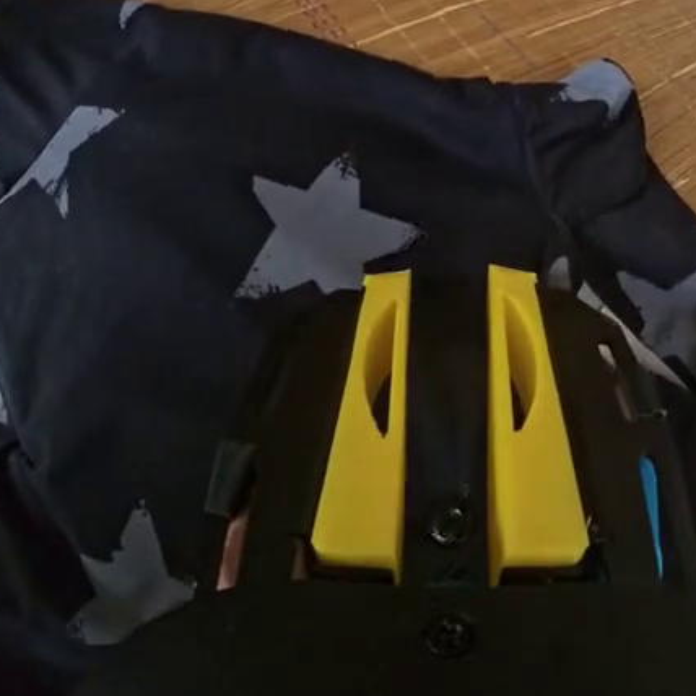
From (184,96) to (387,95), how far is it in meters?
0.147

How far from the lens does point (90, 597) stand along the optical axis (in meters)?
0.253

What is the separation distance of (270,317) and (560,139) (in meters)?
0.225

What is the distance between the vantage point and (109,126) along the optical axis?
0.929ft

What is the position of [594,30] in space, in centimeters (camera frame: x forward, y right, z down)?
(31.6, 22.1, -29.8)

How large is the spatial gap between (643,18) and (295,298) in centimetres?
44.8

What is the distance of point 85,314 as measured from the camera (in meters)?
0.269

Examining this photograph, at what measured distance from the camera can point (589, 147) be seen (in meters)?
0.267

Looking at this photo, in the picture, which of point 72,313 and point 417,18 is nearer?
point 72,313

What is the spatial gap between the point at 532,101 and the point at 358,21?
16.7 cm

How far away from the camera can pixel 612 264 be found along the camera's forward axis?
0.889 feet

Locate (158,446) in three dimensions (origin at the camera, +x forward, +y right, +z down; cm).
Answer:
(25.5, -11.0, 5.7)

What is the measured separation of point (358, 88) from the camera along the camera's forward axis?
0.291 m

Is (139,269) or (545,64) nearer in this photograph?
(139,269)

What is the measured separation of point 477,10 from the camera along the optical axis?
321 mm

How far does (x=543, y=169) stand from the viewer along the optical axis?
0.270 meters

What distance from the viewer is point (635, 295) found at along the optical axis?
0.269 metres

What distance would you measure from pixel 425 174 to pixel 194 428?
0.211m

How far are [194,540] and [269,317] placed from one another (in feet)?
0.442

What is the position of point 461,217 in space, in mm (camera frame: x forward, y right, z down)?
(274, 70, -83)
